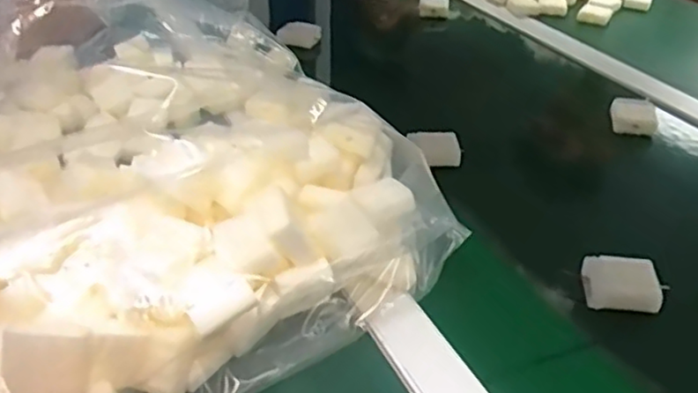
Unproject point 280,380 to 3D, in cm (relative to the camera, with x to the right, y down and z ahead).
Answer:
(-4.2, 11.3, 40.9)

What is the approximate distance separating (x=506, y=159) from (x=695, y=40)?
40.7cm

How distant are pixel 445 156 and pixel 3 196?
0.359 meters

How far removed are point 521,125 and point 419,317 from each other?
94.0cm

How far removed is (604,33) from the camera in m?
0.943

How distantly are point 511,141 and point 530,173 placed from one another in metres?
0.074

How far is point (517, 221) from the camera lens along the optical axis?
1.360m

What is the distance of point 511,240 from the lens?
1.369m

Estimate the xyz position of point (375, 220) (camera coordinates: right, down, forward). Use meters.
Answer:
(0.019, 0.017, 0.458)

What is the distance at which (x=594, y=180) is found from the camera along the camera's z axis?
1296 millimetres

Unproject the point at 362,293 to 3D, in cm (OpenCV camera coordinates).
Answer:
(0.9, 6.5, 44.1)

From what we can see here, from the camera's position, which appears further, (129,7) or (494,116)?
(494,116)

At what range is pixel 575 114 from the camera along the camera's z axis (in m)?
1.274

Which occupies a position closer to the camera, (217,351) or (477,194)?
(217,351)

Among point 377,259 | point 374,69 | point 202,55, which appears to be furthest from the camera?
point 374,69

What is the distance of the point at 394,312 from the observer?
44.6 centimetres

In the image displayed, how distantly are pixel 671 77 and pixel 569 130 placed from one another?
0.221 meters

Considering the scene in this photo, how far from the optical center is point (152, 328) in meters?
0.382

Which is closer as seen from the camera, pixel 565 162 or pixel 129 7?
pixel 129 7

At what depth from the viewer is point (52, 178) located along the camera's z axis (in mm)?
527

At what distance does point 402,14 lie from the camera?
1.792 meters

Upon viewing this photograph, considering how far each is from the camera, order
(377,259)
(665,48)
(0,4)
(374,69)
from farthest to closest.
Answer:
(374,69) → (665,48) → (0,4) → (377,259)

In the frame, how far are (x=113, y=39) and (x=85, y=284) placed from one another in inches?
15.45
